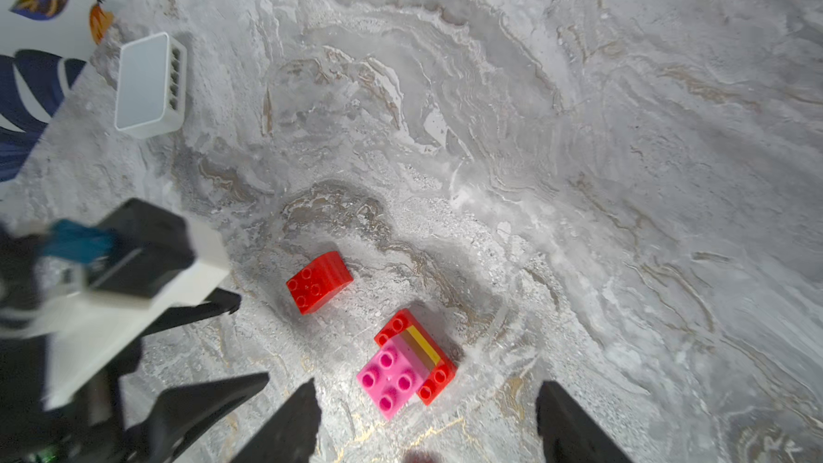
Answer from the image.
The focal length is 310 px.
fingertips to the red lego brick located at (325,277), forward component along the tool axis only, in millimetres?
The forward distance from the fingertips along the gripper's pointing direction to the red lego brick located at (325,277) is 157 mm.

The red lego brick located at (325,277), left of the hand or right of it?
To reach the red lego brick located at (325,277), the hand has to go left.

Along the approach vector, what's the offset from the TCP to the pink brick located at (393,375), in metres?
Measured along the approach axis, the fingertips are short of the pink brick located at (393,375) by 0.068 m.

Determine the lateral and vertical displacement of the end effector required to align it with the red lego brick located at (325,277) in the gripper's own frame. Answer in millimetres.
To line the gripper up with the red lego brick located at (325,277) in its own frame, it should move 93 mm to the left and 70 mm down.

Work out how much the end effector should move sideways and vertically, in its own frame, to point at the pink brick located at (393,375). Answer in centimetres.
The in-plane displacement from the gripper axis to the pink brick located at (393,375) amounts to 2.4 cm to the left and 7.3 cm down.

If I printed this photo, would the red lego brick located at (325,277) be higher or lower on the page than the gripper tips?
In the photo, the red lego brick located at (325,277) appears higher than the gripper tips.

